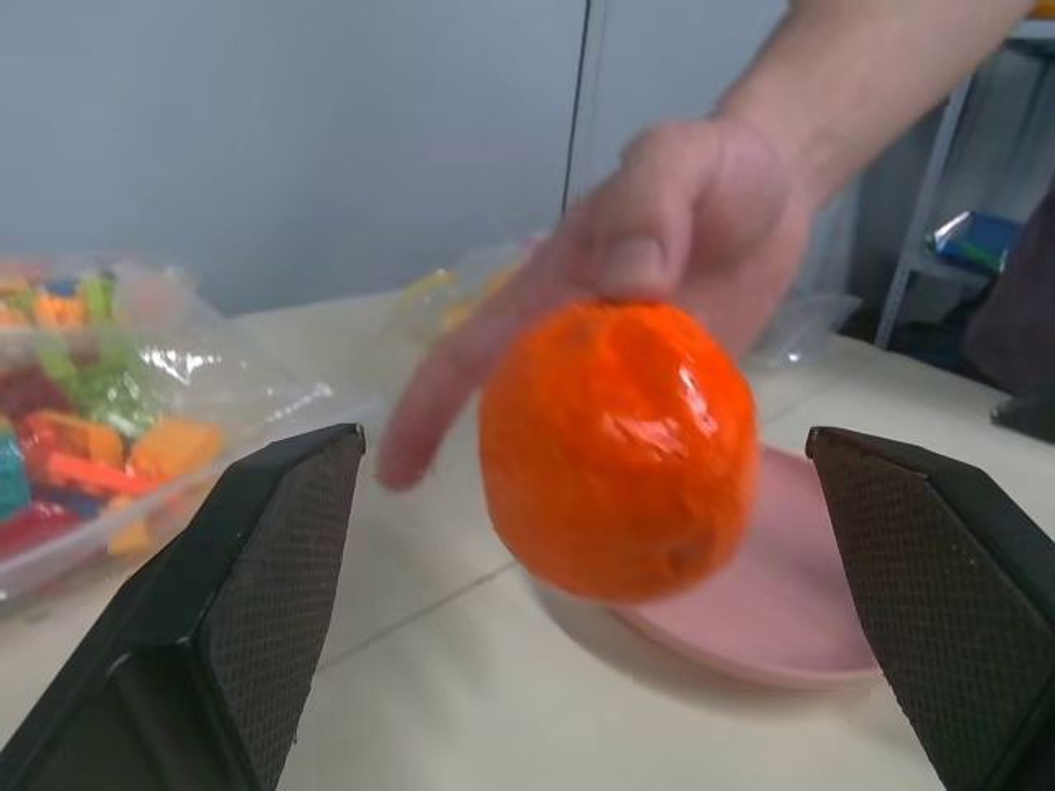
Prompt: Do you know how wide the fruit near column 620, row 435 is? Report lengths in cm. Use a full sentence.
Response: The breadth of the fruit near column 620, row 435 is about 4.7 centimetres.

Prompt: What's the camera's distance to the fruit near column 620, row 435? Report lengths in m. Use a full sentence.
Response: The distance between the lens and the fruit near column 620, row 435 is 0.100 metres.

